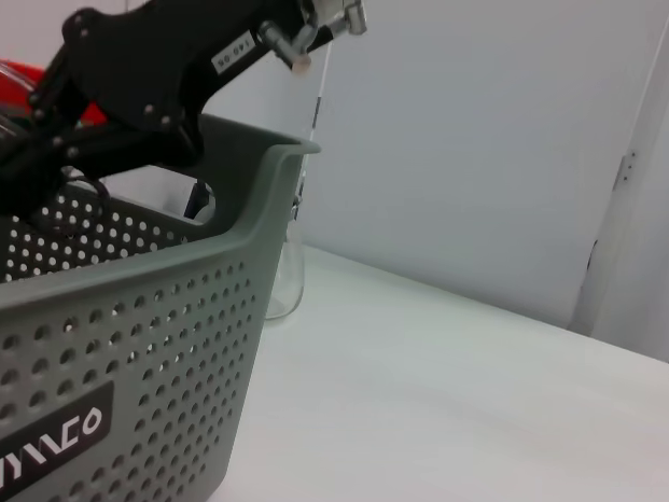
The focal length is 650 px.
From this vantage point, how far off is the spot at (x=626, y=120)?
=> approximately 76.2 cm
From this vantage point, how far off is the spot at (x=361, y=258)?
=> approximately 88.6 cm
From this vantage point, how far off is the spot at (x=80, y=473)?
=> approximately 21.1 cm
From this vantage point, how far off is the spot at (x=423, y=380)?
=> approximately 54.2 cm
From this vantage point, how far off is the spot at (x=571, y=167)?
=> approximately 78.6 cm
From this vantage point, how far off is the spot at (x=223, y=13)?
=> approximately 28.0 cm
